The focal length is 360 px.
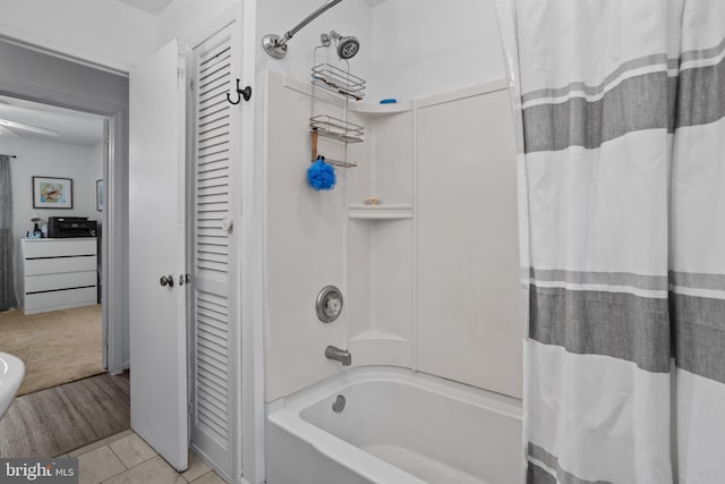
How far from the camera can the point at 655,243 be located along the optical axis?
68 cm

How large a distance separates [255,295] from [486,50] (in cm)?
152

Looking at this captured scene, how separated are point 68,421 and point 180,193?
1.68m

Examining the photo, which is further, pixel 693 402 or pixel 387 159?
pixel 387 159

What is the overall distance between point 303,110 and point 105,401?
2.35 metres

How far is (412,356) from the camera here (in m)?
1.89

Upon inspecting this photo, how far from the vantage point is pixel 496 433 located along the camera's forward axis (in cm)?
155

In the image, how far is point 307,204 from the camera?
1668mm

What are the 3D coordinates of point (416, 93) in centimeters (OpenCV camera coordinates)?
(29, -79, 191)

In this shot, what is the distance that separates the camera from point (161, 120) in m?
1.79

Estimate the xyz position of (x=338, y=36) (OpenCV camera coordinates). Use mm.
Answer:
(-110, -925, 1618)

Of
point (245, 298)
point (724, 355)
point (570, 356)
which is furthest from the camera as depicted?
point (245, 298)

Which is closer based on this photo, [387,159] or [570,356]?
[570,356]

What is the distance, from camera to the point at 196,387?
6.15 feet

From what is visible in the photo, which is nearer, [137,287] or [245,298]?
[245,298]

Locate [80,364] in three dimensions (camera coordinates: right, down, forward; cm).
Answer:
(-237, 103, 302)

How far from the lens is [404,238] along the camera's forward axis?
1.93 meters

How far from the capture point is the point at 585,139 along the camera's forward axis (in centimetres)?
80

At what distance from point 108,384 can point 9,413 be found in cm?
53

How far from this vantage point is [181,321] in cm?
169

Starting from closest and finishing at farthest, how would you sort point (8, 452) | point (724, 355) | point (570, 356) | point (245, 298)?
point (724, 355), point (570, 356), point (245, 298), point (8, 452)

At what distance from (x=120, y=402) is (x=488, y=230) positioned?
8.47 ft

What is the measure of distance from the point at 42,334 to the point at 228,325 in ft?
11.6
